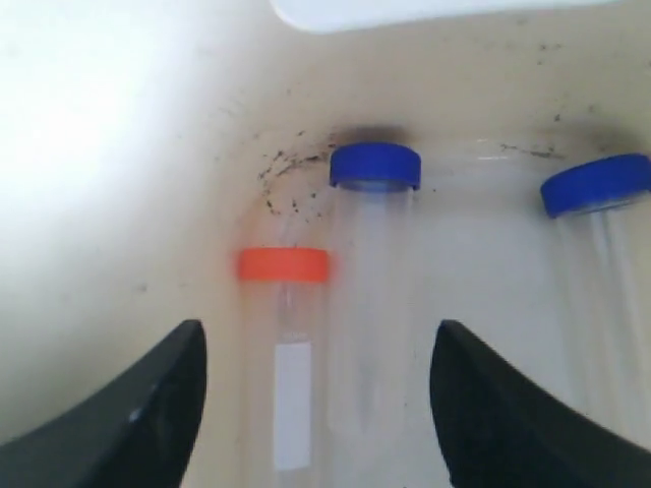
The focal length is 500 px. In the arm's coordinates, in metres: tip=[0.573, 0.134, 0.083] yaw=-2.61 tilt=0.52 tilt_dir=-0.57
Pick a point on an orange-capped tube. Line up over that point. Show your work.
Orange-capped tube: at (279, 310)
Going straight down, the gripper lands at: (369, 327)
Error right in the picture ≈ -0.038 m
Error up in the picture ≈ 0.005 m
Picture right, in the arm's axes = (cos(yaw), sin(yaw)) = (cos(-2.61), sin(-2.61)) = (-0.862, -0.507)
Picture up, in the arm's axes = (-sin(yaw), cos(yaw)) = (0.507, -0.862)
Move = error right × picture right + error up × picture up = -0.038 × (-0.862, -0.507) + 0.005 × (0.507, -0.862) = (0.035, 0.015) m
Goal = tip + move = (0.573, 0.134) + (0.035, 0.015) = (0.608, 0.149) m
Length of the move = √(0.035² + 0.015²) = 0.038 m
Already lined up (within 0.02 m)? 0.038 ≥ 0.02, so no
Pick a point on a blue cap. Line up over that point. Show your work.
Blue cap: at (602, 182)
Going straight down, the gripper lands at: (369, 327)
Error right in the picture ≈ 0.080 m
Error up in the picture ≈ 0.054 m
Picture right, in the arm's axes = (cos(yaw), sin(yaw)) = (cos(-2.61), sin(-2.61)) = (-0.862, -0.507)
Picture up, in the arm's axes = (-sin(yaw), cos(yaw)) = (0.507, -0.862)
Move = error right × picture right + error up × picture up = 0.080 × (-0.862, -0.507) + 0.054 × (0.507, -0.862) = (-0.042, -0.087) m
Goal = tip + move = (0.573, 0.134) + (-0.042, -0.087) = (0.531, 0.047) m
Length of the move = √((-0.042)² + (-0.087)²) = 0.097 m
Already lined up (within 0.02 m)? 0.097 ≥ 0.02, so no
